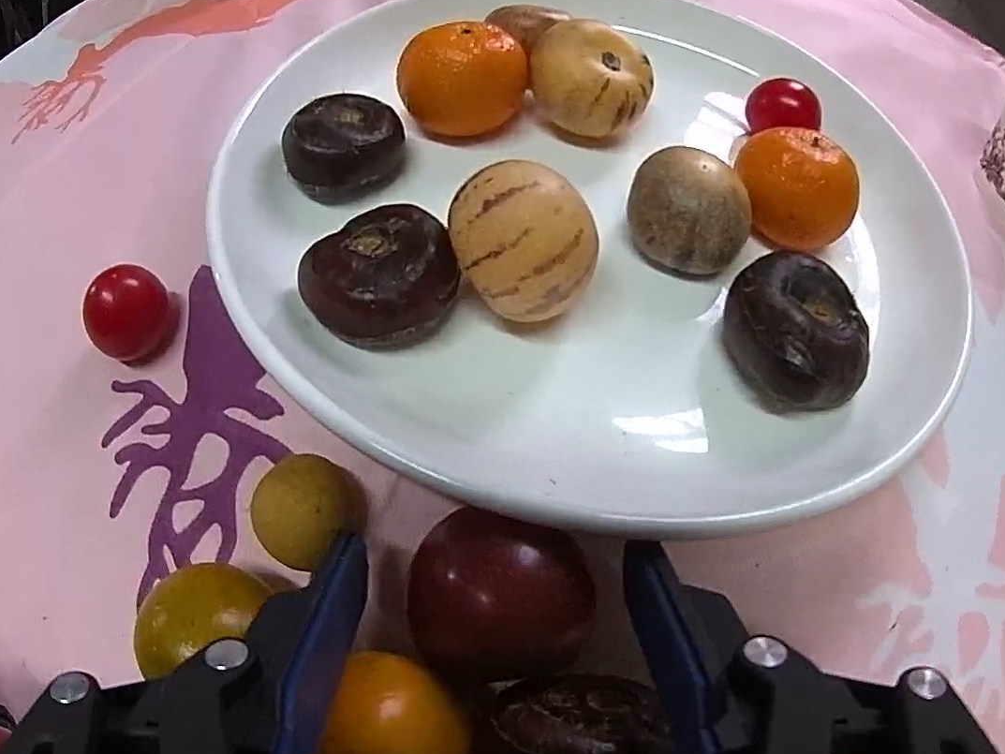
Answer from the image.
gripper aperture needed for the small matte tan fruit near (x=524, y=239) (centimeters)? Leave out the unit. 3.4
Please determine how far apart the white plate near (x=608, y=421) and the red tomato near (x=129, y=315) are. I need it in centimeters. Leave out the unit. 14.2
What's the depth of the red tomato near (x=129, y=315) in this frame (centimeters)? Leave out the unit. 14.5
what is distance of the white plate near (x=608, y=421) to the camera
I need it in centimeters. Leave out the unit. 14.7
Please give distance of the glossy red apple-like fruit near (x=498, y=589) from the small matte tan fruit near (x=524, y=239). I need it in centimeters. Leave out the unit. 7.7
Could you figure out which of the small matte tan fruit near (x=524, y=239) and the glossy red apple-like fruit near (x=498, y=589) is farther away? small matte tan fruit
